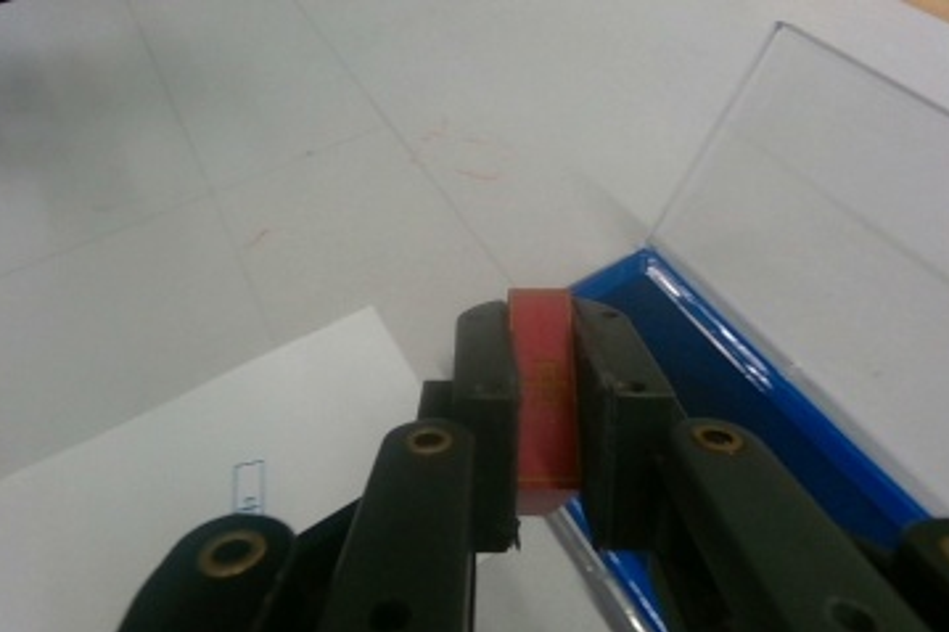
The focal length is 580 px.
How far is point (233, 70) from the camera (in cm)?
32.3
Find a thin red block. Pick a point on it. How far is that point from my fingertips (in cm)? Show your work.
Where the fingertips would meet: at (530, 350), depth ≈ 11.2 cm
Thin red block: at (540, 397), depth ≈ 9.2 cm
Forward = object depth − fingertip depth = 9.2 − 11.2 = -2.0 cm
Right of the fingertips ≈ 0.0 cm
Down from the fingertips ≈ 0.7 cm
Distance = √(forward² + right² + down²) = √((-2.0)² + 0.0² + 0.7²) = 2.1 cm
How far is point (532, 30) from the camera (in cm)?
33.1
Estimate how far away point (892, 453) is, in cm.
18.3
